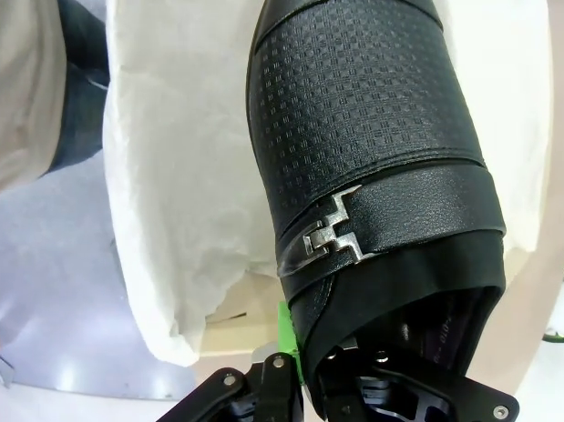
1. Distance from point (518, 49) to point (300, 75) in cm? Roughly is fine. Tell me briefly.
Around 35cm, point to point.
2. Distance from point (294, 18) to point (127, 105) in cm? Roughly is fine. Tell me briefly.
Around 12cm, point to point.
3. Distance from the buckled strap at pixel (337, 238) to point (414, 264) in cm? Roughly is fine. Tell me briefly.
Around 2cm, point to point.
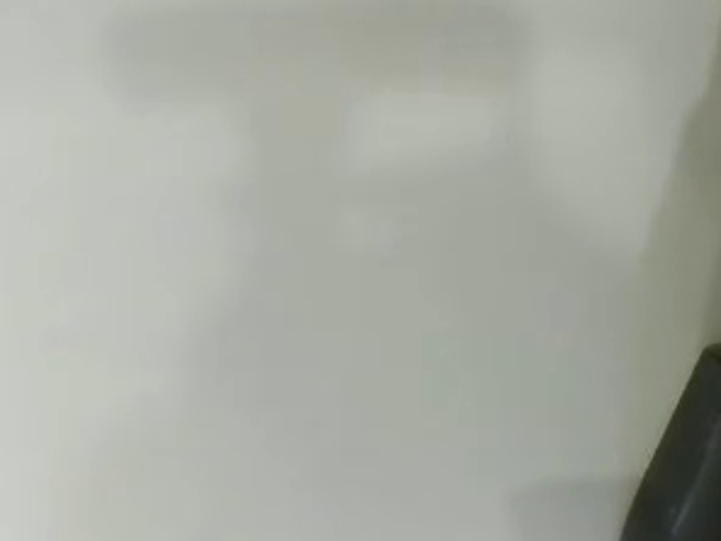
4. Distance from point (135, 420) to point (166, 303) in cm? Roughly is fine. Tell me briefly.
Around 3cm, point to point.
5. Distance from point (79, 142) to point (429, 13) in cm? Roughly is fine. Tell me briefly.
Around 7cm, point to point.
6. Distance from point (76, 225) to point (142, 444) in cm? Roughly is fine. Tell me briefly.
Around 5cm, point to point.
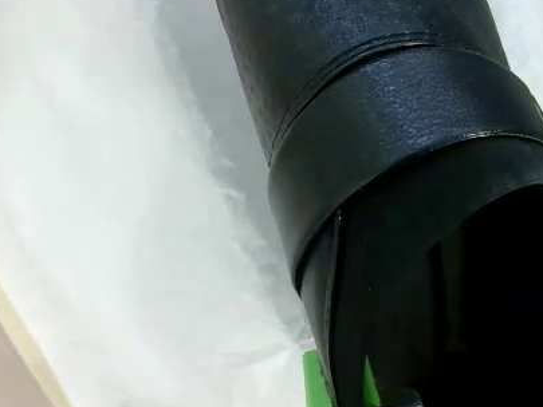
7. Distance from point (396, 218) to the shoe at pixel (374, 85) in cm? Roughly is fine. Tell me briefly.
Around 3cm, point to point.
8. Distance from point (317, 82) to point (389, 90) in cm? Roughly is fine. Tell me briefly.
Around 2cm, point to point.
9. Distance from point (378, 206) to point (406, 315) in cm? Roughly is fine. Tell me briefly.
Around 7cm, point to point.
